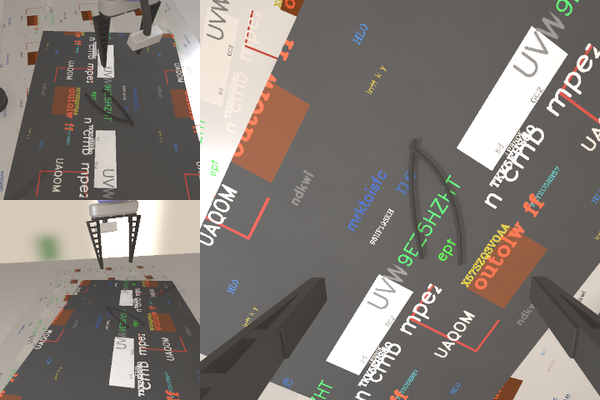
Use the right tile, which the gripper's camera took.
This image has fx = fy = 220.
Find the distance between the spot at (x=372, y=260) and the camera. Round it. Around 11 in.
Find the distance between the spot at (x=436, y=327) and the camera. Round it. Around 11 in.
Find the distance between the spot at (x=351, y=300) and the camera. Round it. Around 11 in.
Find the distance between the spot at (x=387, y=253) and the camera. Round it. Around 10 in.
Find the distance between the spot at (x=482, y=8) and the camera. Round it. Around 8 in.
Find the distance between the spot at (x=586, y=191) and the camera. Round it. Around 9 in.
